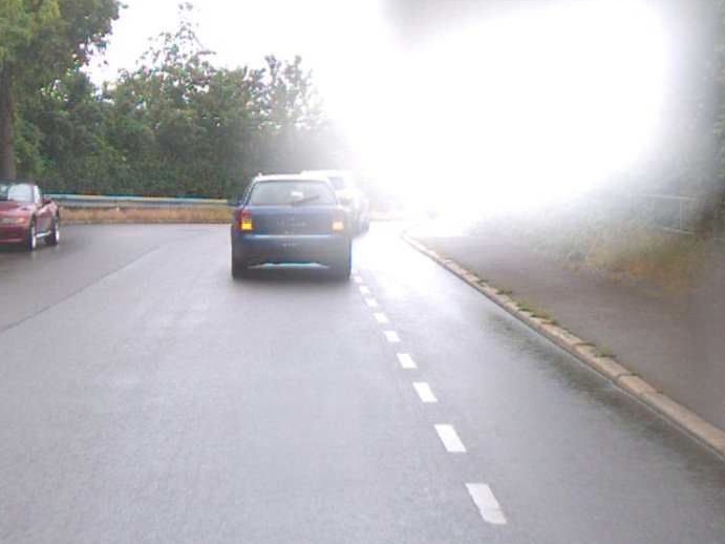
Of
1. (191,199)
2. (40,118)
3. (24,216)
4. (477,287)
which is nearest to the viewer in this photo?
(477,287)

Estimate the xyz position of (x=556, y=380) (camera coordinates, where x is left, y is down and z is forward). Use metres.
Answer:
(-1.50, 0.79, 13.23)

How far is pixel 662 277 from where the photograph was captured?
22198mm

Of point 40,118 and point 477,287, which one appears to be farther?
point 40,118

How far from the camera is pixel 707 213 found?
22152mm

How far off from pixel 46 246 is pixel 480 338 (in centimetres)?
1933

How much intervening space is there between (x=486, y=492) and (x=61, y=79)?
1759 inches

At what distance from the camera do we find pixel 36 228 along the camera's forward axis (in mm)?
32382

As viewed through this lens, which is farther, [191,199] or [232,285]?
[191,199]

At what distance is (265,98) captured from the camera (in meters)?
61.4

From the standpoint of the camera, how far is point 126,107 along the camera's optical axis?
56097 mm

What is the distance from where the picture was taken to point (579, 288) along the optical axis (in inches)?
832

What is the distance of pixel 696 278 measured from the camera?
2063 centimetres

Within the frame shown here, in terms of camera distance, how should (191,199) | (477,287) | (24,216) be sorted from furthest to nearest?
1. (191,199)
2. (24,216)
3. (477,287)

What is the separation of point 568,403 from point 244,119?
48.2 meters

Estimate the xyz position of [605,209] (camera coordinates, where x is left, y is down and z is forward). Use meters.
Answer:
(-3.85, -0.95, 26.86)

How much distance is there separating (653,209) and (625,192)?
2248 mm

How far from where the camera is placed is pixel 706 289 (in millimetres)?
19755

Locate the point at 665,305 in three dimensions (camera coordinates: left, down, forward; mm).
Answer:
(-3279, 334, 18467)

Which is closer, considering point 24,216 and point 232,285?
point 232,285

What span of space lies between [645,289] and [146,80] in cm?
4230

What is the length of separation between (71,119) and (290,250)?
31.8 metres

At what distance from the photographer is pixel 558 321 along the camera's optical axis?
55.2ft
